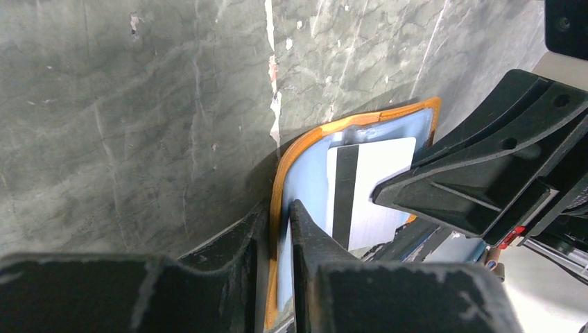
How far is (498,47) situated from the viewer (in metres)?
0.280

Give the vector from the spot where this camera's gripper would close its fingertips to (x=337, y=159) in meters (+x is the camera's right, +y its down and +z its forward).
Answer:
(0.031, -0.022, 0.019)

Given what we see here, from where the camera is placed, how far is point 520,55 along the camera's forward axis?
334mm

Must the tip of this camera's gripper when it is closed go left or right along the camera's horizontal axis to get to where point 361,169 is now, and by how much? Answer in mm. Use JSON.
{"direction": "right", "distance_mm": 46}

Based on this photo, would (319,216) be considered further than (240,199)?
Yes

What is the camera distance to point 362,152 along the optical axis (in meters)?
0.170

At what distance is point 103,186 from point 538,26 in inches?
17.45

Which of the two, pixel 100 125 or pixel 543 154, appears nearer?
pixel 100 125

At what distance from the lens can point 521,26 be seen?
0.296 m

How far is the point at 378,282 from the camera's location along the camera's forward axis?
0.107ft

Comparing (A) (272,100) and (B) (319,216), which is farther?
(B) (319,216)

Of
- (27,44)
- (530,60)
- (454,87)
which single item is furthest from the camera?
(530,60)

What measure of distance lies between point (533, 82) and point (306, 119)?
0.142 m

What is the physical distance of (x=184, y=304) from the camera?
0.042 m

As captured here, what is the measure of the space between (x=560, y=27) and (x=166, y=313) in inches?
10.02

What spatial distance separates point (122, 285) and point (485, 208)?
0.721ft

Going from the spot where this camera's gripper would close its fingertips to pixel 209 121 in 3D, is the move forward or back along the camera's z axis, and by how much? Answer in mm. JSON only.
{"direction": "back", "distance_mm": 34}

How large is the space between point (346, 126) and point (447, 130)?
0.538ft

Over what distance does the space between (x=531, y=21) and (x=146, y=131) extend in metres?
0.391

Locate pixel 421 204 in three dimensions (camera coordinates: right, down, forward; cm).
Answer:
(8.4, 2.3, 19.4)

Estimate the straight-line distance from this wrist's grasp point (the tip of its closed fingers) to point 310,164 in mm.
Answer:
26

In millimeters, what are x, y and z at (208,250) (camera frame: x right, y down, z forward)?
(-24, 23, 84)

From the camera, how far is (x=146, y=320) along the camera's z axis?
0.103 feet

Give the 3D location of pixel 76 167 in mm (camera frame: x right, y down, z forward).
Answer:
(-67, 0, 92)

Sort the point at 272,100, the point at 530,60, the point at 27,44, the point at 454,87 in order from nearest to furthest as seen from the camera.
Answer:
the point at 27,44 → the point at 272,100 → the point at 454,87 → the point at 530,60

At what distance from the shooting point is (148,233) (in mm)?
118

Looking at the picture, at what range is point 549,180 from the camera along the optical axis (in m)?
0.179
